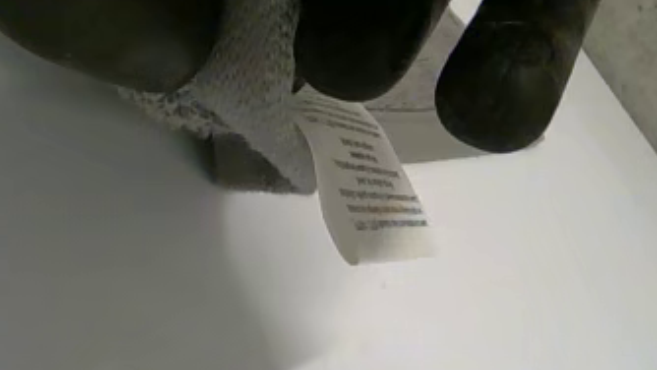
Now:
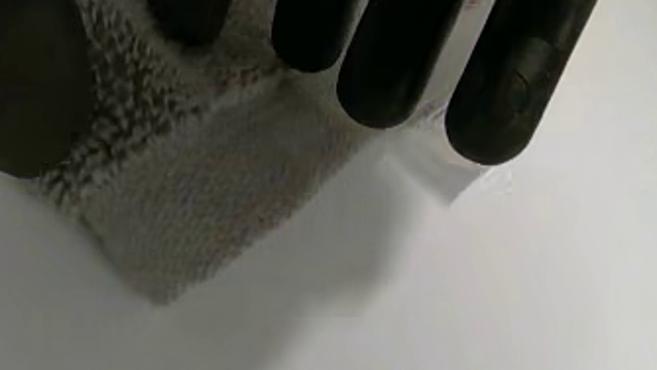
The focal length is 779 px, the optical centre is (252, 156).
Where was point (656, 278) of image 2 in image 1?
out of view
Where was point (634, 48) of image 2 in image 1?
out of view
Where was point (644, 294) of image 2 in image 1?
out of view
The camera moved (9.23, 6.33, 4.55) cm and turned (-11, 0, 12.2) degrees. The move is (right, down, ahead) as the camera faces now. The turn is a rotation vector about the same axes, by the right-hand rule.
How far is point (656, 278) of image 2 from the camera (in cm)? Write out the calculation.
In image 1: out of view, so can't triangulate
Depth by eye ≈ 23.0 cm
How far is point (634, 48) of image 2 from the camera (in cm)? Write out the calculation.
In image 1: out of view, so can't triangulate
Depth by eye ≈ 35.4 cm
